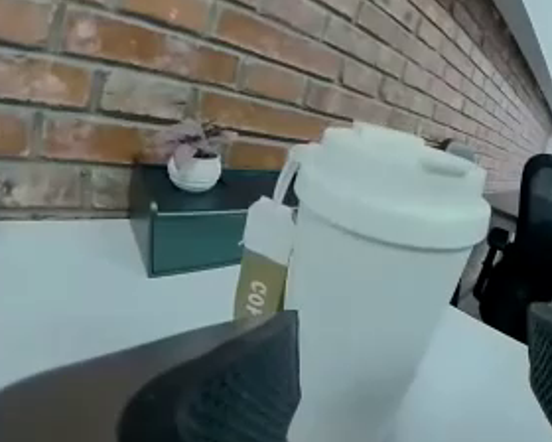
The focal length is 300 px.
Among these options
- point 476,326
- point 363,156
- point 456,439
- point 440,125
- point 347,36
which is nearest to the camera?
point 363,156

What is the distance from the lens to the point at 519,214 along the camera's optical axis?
2.257 ft

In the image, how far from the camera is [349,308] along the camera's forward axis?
4.57 inches

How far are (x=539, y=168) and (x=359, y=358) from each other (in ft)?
2.77

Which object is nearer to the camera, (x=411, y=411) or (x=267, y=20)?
(x=411, y=411)

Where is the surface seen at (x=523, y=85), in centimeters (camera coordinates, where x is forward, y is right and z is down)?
(99.5, 115.0, -65.6)

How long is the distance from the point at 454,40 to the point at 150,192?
0.78 metres

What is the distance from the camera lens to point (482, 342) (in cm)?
27.3

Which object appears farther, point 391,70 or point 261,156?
point 391,70

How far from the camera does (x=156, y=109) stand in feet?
1.28

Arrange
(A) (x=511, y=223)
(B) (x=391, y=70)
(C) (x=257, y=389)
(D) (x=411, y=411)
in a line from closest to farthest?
(C) (x=257, y=389) < (D) (x=411, y=411) < (B) (x=391, y=70) < (A) (x=511, y=223)

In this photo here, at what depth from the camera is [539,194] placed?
60.9cm

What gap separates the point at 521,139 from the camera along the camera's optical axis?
1246 millimetres

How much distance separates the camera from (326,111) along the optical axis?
0.52 metres

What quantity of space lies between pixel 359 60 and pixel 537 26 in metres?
0.74

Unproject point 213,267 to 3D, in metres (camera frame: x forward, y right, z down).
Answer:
(0.365, -0.070, 0.052)

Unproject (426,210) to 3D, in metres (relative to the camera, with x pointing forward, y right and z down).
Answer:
(0.092, 0.050, -0.003)

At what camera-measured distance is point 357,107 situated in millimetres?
551

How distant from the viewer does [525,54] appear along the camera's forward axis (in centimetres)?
77.3

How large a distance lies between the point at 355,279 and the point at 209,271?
0.27 meters

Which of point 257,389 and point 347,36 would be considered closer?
point 257,389

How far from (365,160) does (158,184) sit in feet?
1.04

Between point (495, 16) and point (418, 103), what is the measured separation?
0.51 meters
